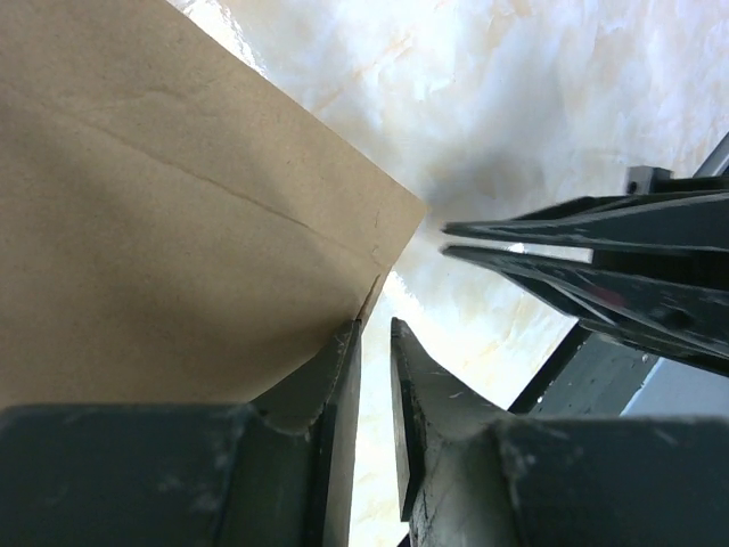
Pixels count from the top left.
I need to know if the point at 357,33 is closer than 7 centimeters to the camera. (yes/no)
no
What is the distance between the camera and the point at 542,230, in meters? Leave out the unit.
0.157
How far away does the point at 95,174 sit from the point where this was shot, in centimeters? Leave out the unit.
11.3
